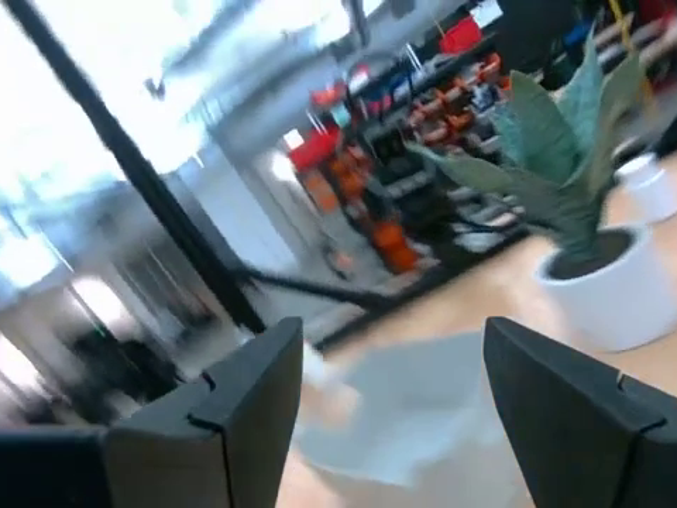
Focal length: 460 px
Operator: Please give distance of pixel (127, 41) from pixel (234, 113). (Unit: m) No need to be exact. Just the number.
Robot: 1.0
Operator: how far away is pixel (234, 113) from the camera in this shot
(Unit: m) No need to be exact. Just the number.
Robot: 4.1
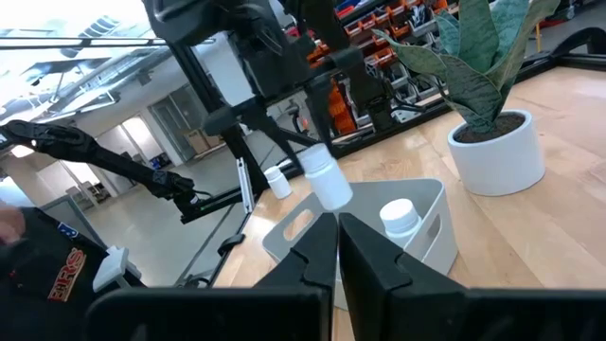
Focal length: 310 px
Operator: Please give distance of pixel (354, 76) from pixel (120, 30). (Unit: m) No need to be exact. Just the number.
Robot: 4.7
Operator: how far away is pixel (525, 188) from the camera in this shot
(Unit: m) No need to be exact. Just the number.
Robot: 0.4
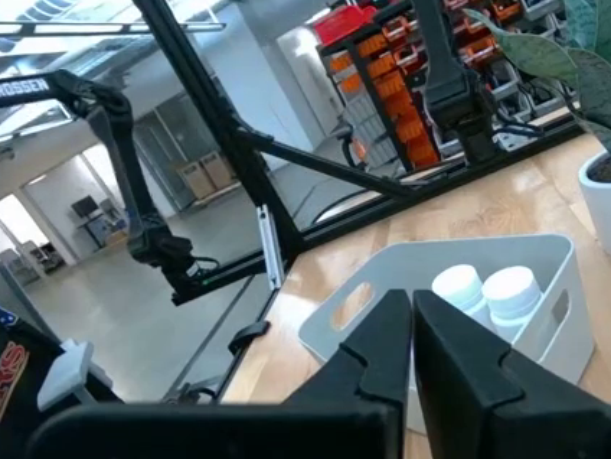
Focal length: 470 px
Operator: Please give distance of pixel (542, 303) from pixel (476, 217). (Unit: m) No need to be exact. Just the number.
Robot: 0.4
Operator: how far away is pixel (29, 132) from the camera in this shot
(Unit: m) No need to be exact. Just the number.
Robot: 4.9
